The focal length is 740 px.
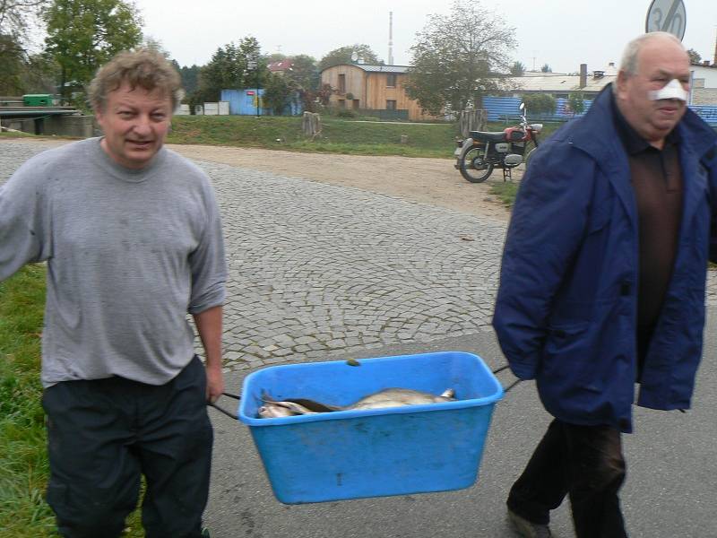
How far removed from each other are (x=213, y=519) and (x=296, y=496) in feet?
3.15

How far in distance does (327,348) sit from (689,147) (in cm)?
331

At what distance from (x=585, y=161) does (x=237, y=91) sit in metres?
44.4

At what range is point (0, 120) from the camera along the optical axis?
3066 cm

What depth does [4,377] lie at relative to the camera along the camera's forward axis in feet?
13.8

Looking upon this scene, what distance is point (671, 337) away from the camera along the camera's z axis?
98.2 inches

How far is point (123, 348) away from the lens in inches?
91.2

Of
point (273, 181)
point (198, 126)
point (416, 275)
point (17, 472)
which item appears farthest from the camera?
point (198, 126)

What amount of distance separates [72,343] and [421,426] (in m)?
1.13

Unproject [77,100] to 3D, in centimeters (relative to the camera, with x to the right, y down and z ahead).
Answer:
(-1545, -924, 4059)

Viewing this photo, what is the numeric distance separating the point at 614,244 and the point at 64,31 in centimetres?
4309

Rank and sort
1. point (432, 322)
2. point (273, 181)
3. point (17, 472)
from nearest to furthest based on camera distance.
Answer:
point (17, 472) → point (432, 322) → point (273, 181)

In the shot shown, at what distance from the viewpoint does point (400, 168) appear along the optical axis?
16.7 metres

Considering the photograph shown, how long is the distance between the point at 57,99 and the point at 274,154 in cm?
2803

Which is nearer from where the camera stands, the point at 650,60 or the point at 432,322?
the point at 650,60

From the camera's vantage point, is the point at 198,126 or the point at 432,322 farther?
the point at 198,126

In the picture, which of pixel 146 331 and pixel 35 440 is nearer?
pixel 146 331

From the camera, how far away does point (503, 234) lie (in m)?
9.38

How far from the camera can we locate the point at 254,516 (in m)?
3.28

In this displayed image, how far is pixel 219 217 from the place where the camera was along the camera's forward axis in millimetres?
2598

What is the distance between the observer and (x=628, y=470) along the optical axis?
3.69 meters

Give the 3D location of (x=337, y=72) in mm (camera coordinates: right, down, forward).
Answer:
(-1869, -17458, 65500)

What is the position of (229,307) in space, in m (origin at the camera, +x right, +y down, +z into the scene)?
(-1.10, 0.33, 6.30)
